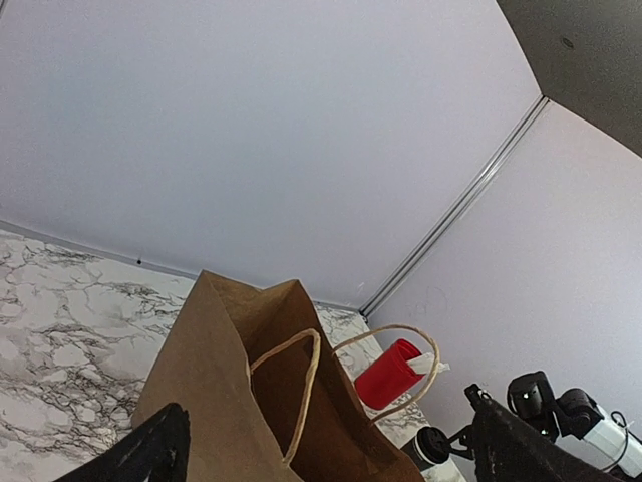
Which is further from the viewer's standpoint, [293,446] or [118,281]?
[118,281]

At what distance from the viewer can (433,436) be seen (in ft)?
1.926

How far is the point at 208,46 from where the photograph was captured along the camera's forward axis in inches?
18.41

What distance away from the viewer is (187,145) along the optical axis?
56.5cm

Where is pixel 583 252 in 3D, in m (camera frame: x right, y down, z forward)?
(0.664, 0.013, 0.707)

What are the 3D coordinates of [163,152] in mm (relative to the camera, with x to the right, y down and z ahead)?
(-298, -173, 552)

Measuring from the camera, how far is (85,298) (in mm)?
485

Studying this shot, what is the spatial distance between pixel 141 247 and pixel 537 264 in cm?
97.6

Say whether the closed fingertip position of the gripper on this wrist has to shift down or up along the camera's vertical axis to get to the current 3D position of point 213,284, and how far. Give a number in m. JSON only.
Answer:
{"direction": "up", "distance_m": 0.022}

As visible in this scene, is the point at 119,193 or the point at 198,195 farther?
the point at 198,195

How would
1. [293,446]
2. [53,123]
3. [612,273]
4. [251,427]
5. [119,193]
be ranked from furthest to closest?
[612,273]
[119,193]
[53,123]
[251,427]
[293,446]

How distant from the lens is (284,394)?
1.111ft

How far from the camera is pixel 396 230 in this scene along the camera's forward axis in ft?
3.189

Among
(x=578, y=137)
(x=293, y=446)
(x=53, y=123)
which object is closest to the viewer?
(x=293, y=446)

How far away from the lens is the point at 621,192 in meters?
0.651

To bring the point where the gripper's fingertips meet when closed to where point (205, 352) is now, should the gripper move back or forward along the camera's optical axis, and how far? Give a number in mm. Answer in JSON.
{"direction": "forward", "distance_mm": 166}

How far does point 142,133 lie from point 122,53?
14.7 centimetres

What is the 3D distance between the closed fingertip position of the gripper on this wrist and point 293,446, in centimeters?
12.8

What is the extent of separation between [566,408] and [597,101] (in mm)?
2040

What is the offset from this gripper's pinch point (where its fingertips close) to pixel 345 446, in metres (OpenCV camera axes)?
(0.017, 0.137, 0.194)

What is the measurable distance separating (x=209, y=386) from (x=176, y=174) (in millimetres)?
464

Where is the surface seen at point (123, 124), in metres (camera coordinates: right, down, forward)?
(-0.349, -0.212, 0.485)

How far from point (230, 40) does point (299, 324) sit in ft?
1.518

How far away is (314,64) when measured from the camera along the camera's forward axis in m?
0.565

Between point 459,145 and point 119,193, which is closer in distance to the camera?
point 119,193

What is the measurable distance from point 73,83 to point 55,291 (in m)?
0.347

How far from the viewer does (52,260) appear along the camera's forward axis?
48.4 centimetres
